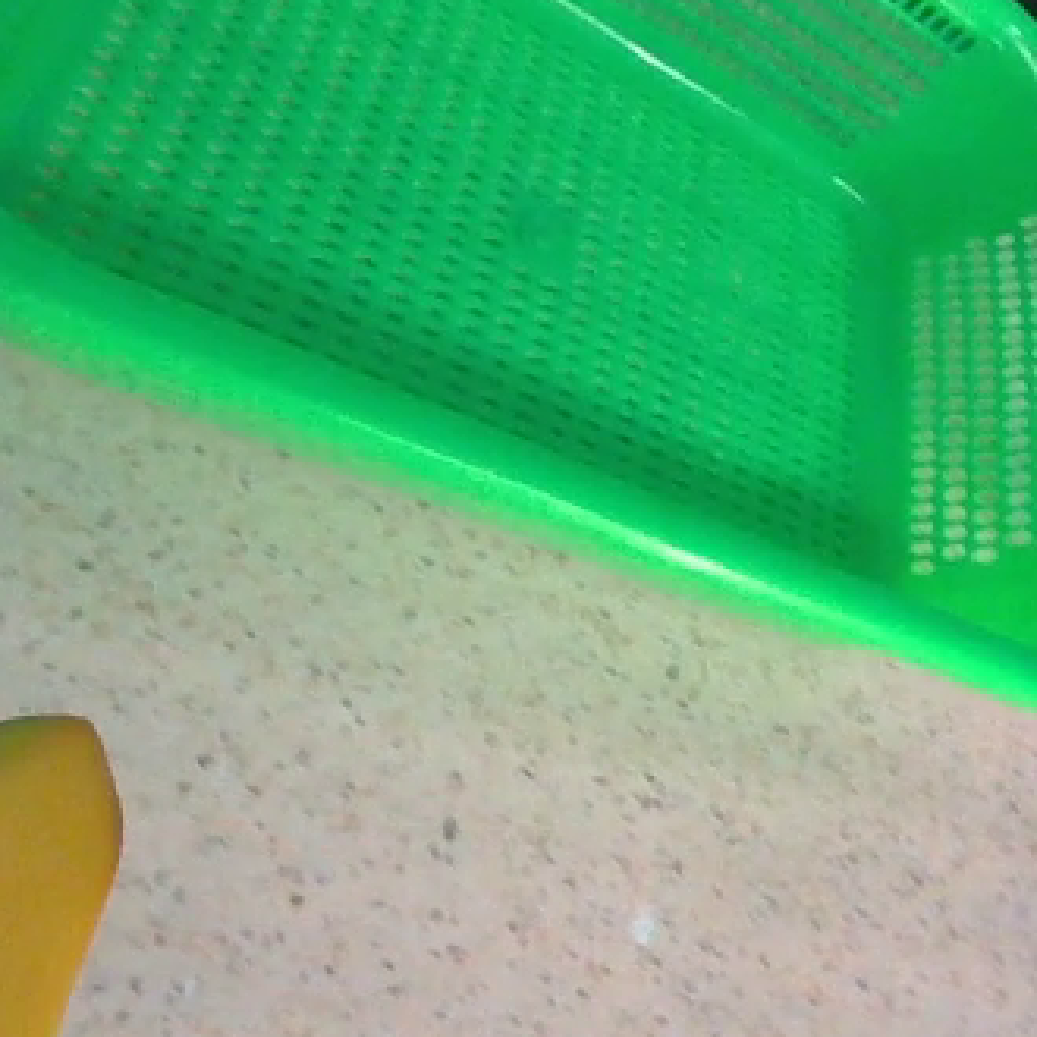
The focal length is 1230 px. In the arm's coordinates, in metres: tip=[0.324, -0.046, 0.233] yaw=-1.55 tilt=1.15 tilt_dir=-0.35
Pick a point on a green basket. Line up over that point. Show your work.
Green basket: at (337, 29)
Going straight down, the gripper lands at: (19, 947)
Gap right in the picture ≈ 0.018 m
Gap up in the picture ≈ 0.254 m
Picture right, in the arm's axes = (cos(yaw), sin(yaw)) = (cos(-1.55), sin(-1.55)) = (0.021, -1.000)
Picture up, in the arm's axes = (-sin(yaw), cos(yaw)) = (1.000, 0.021)
Move = gap right × picture right + gap up × picture up = 0.018 × (0.021, -1.000) + 0.254 × (1.000, 0.021) = (0.254, -0.013) m
New position = tip + move = (0.324, -0.046) + (0.254, -0.013) = (0.578, -0.059) m
Length of the move = √(0.254² + (-0.013)²) = 0.254 m
Lined up before moving (within 0.02 m)? 0.254 ≥ 0.02, so no
